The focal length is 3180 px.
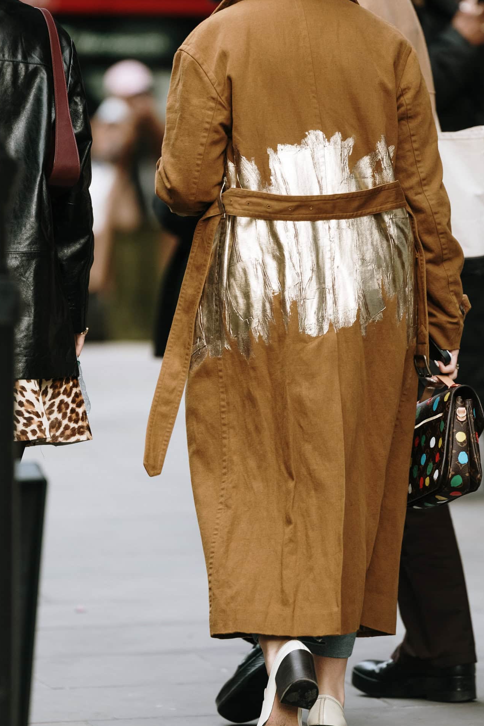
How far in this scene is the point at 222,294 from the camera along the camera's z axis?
274 inches

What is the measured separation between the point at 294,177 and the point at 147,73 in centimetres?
2639

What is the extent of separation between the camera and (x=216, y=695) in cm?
831

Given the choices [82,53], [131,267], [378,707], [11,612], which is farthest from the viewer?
[82,53]

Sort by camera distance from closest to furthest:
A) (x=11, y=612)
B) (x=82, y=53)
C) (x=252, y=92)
(x=11, y=612), (x=252, y=92), (x=82, y=53)

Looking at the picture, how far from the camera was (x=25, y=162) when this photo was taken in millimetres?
6920

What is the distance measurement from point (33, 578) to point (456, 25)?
272 inches

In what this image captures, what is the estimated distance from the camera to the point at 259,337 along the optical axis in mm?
6898

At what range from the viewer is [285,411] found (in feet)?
22.5

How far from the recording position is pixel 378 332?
7010 millimetres

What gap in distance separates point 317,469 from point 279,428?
155 millimetres

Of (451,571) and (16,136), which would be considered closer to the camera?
(16,136)

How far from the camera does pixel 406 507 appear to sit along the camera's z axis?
7482mm

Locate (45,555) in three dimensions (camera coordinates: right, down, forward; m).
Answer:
(-0.74, 0.73, 11.99)

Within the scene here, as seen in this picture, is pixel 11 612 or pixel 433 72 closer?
pixel 11 612

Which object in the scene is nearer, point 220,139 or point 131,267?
point 220,139

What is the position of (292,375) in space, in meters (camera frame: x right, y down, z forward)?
(0.11, 0.03, 6.84)

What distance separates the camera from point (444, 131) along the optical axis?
450 inches

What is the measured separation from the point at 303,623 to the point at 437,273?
3.23 ft

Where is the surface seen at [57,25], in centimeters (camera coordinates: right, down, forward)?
(-42, -76, 714)

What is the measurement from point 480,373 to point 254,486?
636 cm

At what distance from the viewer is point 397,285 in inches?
278

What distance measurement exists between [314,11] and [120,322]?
21232 mm
